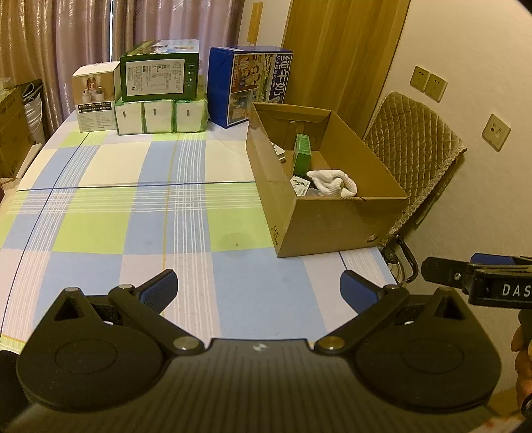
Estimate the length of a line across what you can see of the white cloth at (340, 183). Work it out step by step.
True span: about 8.9 cm
Edge pixels: (314, 183), (355, 183)
Apparent span = 355 - 314 = 41 px
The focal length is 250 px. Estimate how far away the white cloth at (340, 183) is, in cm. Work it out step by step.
Distance from the camera = focal length * true span / apparent span = 250 * 8.9 / 41 = 54.3 cm
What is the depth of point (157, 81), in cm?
51.7
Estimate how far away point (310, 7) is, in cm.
61.6
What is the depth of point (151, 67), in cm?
48.6
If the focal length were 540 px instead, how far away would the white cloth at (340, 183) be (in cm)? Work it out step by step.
Distance from the camera = focal length * true span / apparent span = 540 * 8.9 / 41 = 117.2 cm
